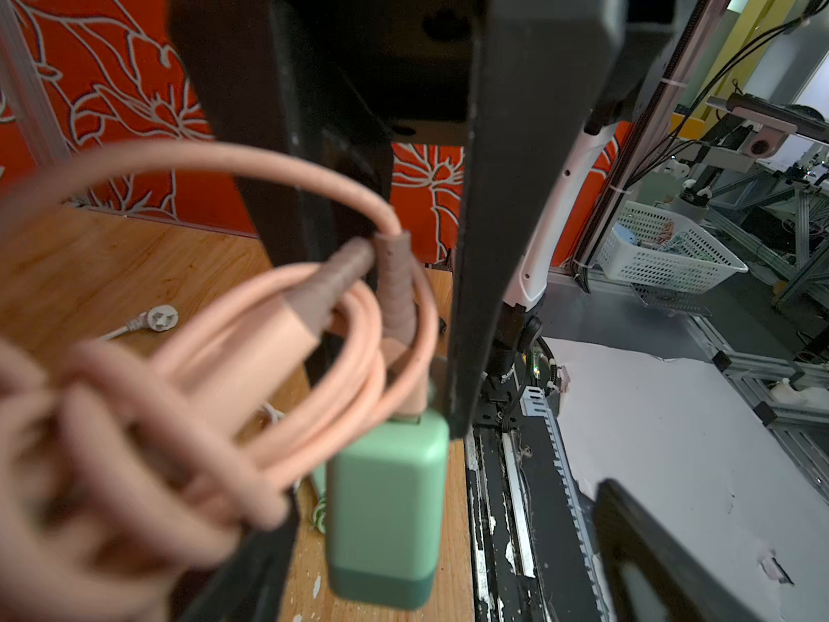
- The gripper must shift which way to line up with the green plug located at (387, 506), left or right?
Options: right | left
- left
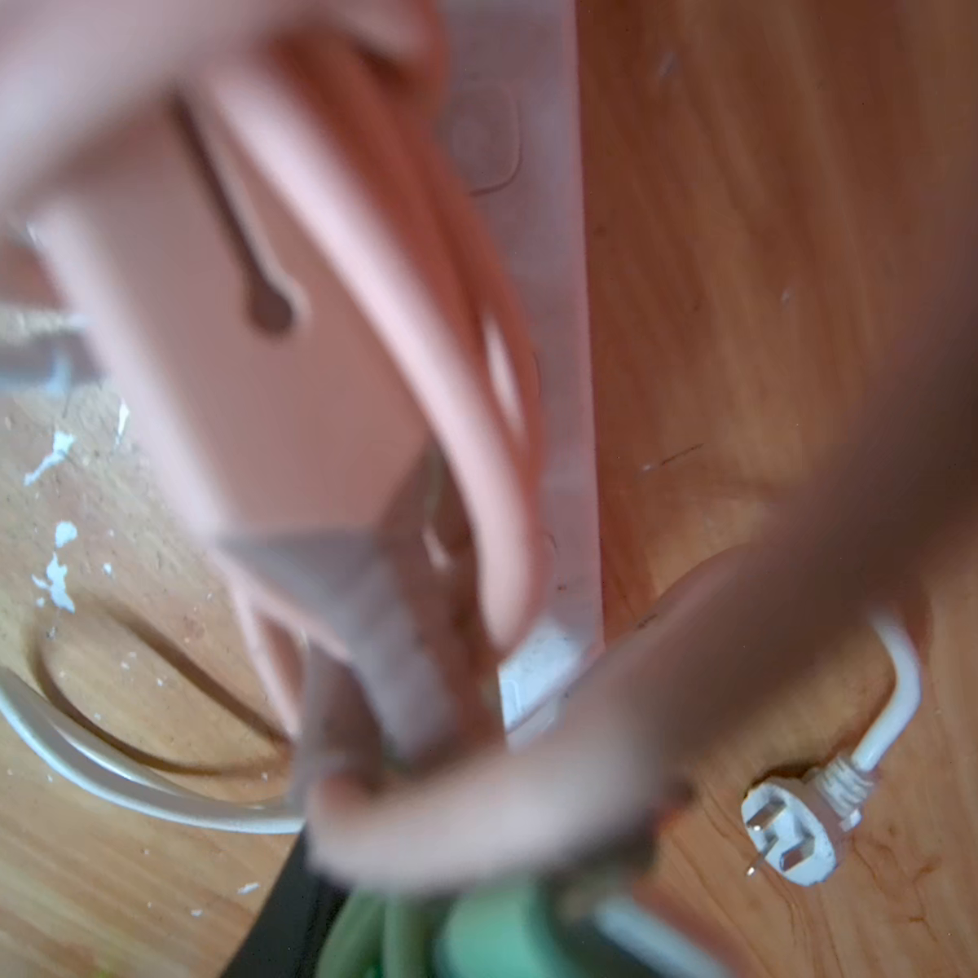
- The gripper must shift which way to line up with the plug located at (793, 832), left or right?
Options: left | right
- right
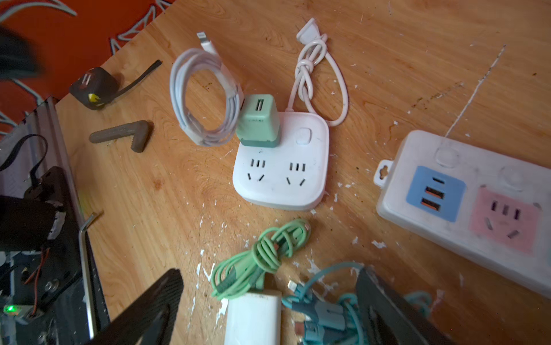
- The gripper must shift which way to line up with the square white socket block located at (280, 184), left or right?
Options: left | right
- right
